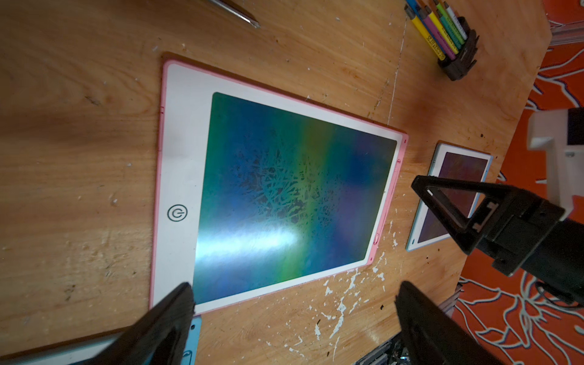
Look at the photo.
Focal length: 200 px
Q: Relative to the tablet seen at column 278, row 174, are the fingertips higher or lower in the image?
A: lower
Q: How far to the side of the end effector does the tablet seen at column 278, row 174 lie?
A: left by 0.6 in
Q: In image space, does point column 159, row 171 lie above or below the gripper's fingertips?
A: above
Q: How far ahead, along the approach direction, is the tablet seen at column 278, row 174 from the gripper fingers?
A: 4.3 in
